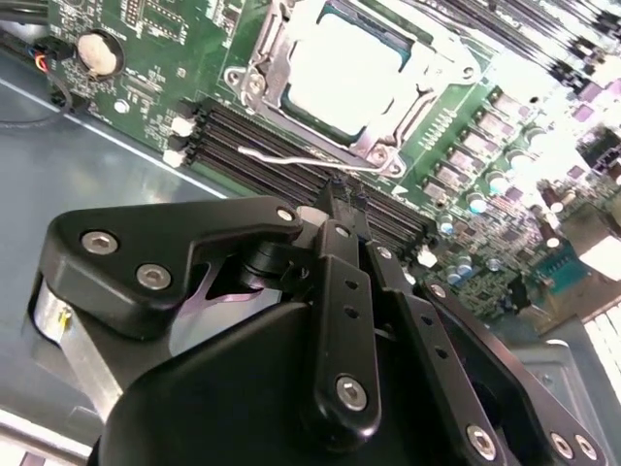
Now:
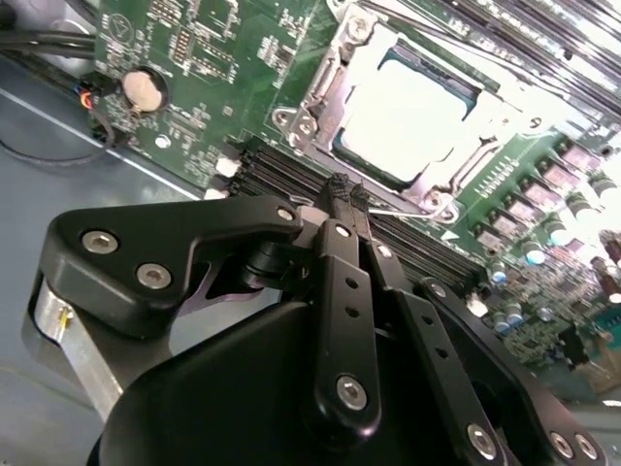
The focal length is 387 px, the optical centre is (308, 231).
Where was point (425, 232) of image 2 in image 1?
[376, 187]
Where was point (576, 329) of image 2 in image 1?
[522, 278]
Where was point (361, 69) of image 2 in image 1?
[301, 24]
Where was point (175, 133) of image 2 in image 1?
[133, 97]
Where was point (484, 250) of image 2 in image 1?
[433, 203]
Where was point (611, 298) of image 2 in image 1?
[549, 243]
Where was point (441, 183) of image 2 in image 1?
[385, 136]
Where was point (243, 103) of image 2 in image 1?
[195, 64]
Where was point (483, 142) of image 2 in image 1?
[421, 93]
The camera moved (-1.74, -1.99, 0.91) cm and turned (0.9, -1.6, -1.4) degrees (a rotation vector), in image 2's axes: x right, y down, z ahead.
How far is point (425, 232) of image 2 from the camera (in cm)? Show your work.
Same point in image 1: (376, 187)
Lens distortion: small
Corrected for the turn = (376, 187) rotated by (-0.9, 1.6, 1.4) degrees = (388, 195)
Disparity in x = 388 - 425 = -37 px
Pixels from centre = 388 - 308 = 80 px
Depth = (focal length × move right - pixels from centre × move ahead) / disparity = (387 × (-1.74) - 80 × 0.91) / (-37) = (-673.38 - 72.8) / (-37) = -746.18 / (-37) = 20.2 cm
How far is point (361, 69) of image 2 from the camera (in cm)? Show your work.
Same point in image 1: (301, 24)
Lens distortion: small
Corrected for the turn = (301, 24) rotated by (-0.9, 1.6, 1.4) degrees = (317, 32)
Disparity in x = 317 - 361 = -44 px
Pixels from centre = 317 - 308 = 9 px
Depth = (focal length × move right - pixels from centre × move ahead) / disparity = (387 × (-1.74) - 9 × 0.91) / (-44) = (-673.38 - 8.19) / (-44) = -681.57 / (-44) = 15.5 cm
